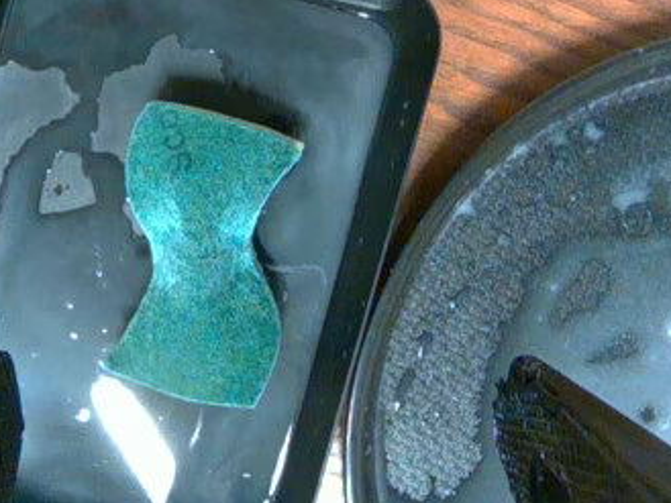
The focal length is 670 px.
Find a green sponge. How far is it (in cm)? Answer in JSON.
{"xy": [211, 161], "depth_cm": 25.9}
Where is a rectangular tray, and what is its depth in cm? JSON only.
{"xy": [121, 5], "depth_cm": 29.0}
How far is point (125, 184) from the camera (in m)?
0.289
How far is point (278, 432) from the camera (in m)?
0.292
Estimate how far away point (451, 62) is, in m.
0.296
